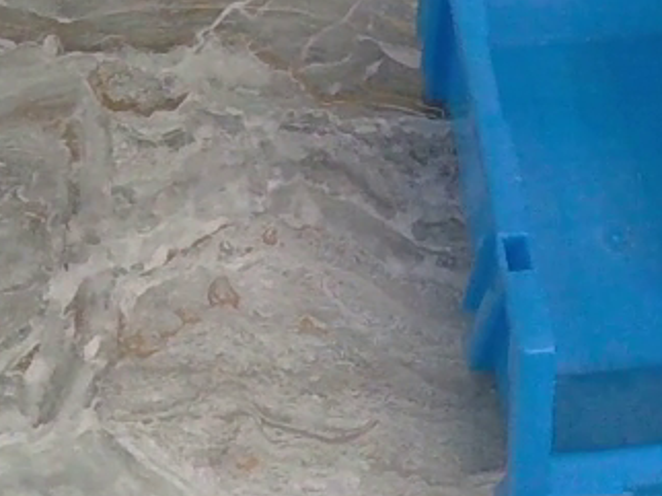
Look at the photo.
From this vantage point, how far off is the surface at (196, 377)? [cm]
35.0 centimeters
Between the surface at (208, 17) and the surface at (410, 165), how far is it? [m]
0.140 meters
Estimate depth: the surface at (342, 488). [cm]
32.9 centimeters
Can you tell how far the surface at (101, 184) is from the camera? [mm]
390 millimeters
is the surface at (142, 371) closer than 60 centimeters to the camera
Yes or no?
yes
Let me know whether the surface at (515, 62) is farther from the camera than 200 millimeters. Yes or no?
yes
